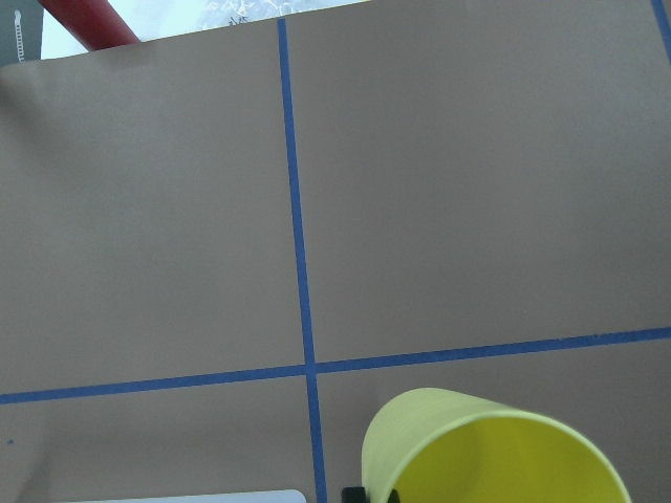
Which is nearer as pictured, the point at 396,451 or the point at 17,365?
the point at 396,451

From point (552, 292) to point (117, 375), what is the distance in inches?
17.06

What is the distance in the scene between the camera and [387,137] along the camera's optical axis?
511 mm

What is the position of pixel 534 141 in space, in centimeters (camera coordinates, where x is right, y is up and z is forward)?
(19.8, 11.2, 48.8)

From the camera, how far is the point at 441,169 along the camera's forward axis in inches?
19.48

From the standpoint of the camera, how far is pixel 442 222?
48.3cm

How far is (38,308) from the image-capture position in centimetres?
52.4

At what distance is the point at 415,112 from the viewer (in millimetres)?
512

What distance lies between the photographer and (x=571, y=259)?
45.8cm

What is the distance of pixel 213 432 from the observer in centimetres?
47.0

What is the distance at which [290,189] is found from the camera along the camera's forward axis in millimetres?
513

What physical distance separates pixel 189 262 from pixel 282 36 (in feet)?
0.91

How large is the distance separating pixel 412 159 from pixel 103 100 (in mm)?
367

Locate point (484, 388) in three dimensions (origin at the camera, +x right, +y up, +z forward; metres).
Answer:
(0.136, -0.122, 0.445)

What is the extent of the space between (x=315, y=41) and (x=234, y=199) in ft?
0.66

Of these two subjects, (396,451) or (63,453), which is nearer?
(396,451)

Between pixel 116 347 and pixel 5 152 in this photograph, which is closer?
pixel 116 347

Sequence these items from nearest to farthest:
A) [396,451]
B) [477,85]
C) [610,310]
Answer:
[396,451] → [610,310] → [477,85]

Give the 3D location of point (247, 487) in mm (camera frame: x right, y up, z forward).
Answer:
(-82, -218, 454)

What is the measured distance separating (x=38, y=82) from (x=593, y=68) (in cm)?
63.1

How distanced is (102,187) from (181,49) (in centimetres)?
18.5

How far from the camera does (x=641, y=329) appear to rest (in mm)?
437

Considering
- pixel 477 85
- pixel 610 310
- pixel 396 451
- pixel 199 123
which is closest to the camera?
pixel 396 451
